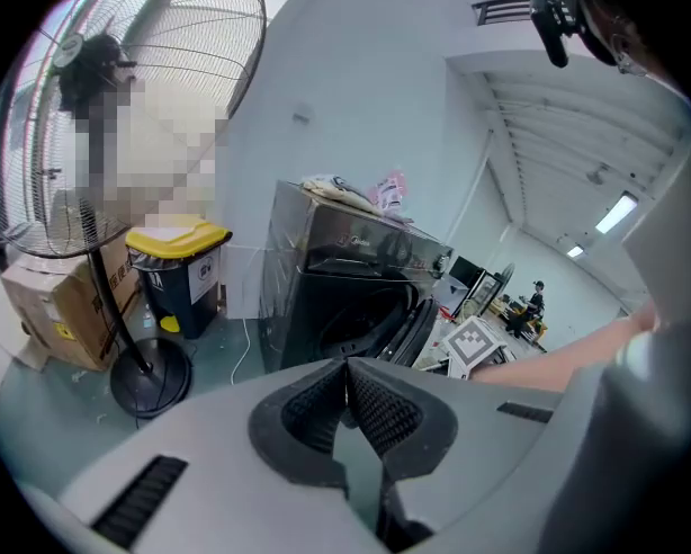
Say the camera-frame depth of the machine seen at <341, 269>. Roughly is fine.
roughly 14 inches
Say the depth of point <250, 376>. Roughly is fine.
roughly 27 inches
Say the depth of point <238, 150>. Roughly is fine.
roughly 24 inches
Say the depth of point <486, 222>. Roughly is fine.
roughly 101 inches
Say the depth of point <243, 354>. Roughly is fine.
roughly 30 inches
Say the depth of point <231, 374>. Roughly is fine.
roughly 25 inches
